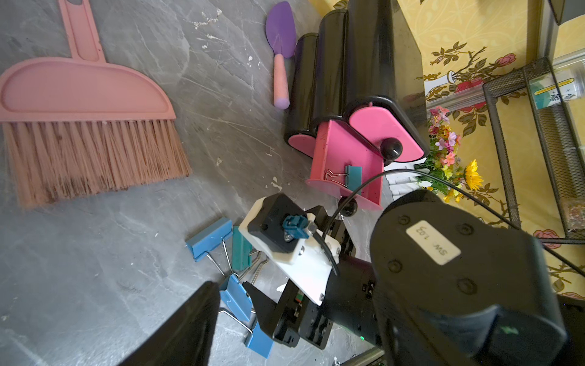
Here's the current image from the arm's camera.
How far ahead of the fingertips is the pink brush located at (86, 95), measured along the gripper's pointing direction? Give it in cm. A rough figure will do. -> about 13 cm
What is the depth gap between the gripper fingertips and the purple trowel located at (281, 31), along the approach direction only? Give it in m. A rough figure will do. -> about 0.39 m
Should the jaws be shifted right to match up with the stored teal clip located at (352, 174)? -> yes
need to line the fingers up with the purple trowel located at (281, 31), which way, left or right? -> left
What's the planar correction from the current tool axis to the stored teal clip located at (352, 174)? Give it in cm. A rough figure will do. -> 10 cm to the right, then 7 cm down
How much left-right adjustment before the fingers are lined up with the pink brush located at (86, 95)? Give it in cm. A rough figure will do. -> 19 cm to the left
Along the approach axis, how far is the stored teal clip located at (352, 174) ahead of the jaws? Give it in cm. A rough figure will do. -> about 25 cm
